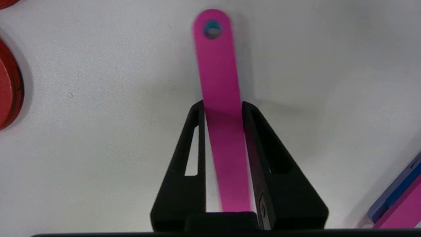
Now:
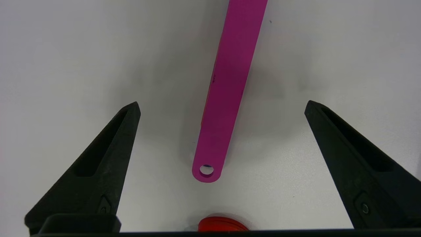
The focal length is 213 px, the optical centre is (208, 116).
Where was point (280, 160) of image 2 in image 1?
out of view
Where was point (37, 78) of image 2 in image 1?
out of view
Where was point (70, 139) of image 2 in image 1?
out of view
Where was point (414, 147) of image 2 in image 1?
out of view
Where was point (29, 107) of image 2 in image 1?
out of view
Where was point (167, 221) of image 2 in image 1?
out of view
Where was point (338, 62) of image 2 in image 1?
out of view
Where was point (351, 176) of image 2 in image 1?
on the gripper
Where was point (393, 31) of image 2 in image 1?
out of view
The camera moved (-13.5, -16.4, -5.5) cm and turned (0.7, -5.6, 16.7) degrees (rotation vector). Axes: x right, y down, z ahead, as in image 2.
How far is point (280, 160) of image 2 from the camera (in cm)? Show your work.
Same point in image 1: out of view, so can't triangulate
Depth ≈ 15.1 cm
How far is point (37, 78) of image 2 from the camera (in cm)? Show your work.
Same point in image 1: out of view, so can't triangulate
Depth ≈ 14.4 cm
